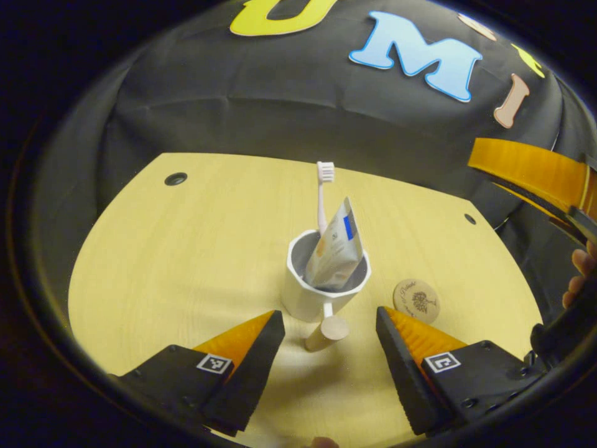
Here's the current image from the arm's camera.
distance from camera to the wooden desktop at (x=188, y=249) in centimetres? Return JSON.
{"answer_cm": 28.9}
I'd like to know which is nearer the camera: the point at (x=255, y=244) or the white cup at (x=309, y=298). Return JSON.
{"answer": "white cup at (x=309, y=298)"}
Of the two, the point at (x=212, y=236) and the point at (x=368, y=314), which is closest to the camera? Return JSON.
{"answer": "point at (x=368, y=314)"}
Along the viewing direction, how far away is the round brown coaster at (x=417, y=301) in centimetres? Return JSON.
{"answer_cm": 27.1}
